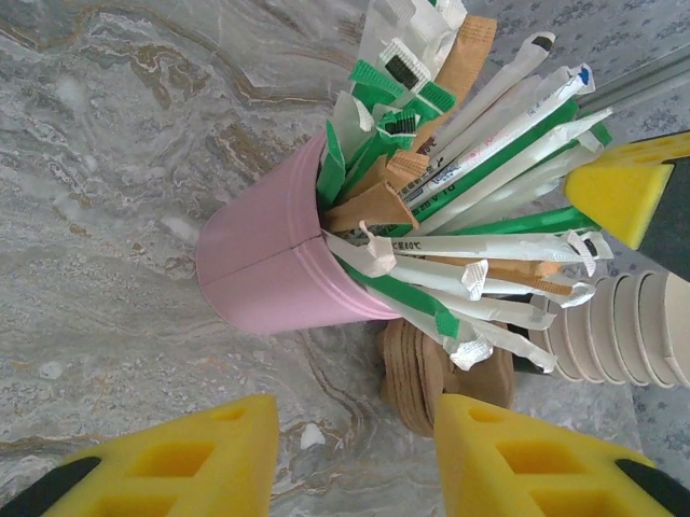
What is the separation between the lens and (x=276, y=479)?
300mm

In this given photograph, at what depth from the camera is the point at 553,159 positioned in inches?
7.19

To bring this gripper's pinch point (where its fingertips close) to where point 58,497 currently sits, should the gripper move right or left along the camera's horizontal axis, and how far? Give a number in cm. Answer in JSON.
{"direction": "left", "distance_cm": 3.9}

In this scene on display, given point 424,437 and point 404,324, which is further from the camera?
point 424,437

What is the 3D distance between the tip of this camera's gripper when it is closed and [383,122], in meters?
0.08

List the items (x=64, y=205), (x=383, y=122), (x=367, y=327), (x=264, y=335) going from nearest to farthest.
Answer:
(x=383, y=122)
(x=64, y=205)
(x=264, y=335)
(x=367, y=327)

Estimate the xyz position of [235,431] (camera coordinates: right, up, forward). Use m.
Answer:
(-0.020, -0.029, 0.072)

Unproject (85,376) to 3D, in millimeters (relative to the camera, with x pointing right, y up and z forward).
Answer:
(-154, -68, 244)

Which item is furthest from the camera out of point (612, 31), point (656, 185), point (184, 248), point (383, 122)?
point (612, 31)

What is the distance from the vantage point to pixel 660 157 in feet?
0.53

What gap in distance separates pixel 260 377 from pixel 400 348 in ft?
0.34

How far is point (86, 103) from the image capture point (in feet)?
0.89

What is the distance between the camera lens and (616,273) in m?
0.74

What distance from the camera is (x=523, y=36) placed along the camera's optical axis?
577 mm

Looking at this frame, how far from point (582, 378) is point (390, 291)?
270 millimetres

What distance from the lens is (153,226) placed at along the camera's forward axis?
0.926ft

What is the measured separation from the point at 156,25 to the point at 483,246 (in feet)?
0.98

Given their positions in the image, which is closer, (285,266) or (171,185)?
(285,266)

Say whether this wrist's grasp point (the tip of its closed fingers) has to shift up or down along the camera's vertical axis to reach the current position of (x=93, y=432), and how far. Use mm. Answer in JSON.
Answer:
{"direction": "down", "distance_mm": 65}

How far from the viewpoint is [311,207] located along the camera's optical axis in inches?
6.84

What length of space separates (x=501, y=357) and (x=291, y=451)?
18.4 cm

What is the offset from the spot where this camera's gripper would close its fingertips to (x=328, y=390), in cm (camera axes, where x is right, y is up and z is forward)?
(-1.9, -7.0, 24.6)

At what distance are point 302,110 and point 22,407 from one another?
29.3 cm

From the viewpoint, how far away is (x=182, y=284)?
11.29 inches

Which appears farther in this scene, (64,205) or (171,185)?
(171,185)

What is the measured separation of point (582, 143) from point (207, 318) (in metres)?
0.24

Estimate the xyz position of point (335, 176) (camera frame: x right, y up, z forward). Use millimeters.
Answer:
(-5, 29, 146)
